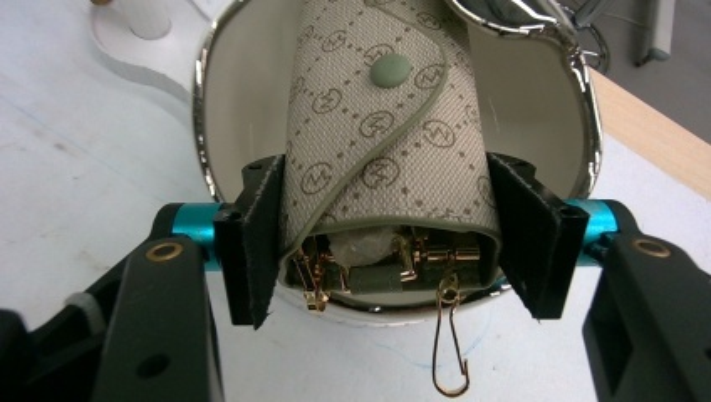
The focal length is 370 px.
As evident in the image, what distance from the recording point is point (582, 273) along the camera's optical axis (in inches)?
8.37

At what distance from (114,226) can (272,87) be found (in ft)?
0.340

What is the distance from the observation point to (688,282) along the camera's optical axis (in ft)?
0.205

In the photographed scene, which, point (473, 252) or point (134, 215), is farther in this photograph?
point (134, 215)

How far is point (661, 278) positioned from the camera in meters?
0.063

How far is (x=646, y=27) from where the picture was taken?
124.5 centimetres

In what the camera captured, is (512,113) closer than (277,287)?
Yes

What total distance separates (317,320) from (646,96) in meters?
1.425

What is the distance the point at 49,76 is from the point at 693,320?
0.261 meters

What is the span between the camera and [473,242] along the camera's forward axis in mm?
93

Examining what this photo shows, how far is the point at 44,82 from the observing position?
0.608 feet

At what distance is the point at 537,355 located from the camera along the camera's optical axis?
0.190 meters

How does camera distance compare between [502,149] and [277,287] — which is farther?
[277,287]

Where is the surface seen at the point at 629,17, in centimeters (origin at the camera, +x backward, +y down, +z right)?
(-127.4, -64.5, 96.7)

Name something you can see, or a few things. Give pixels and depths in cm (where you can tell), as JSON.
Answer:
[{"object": "gold hook", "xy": [450, 352], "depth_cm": 18.1}, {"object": "white bowl", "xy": [233, 92], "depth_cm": 12.2}, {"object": "beige patterned key pouch", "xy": [381, 143]}]

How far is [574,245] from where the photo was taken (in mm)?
73

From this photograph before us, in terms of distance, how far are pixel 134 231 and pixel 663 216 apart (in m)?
0.315

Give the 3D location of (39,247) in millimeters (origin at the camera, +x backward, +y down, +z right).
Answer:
(-161, 21, -140)
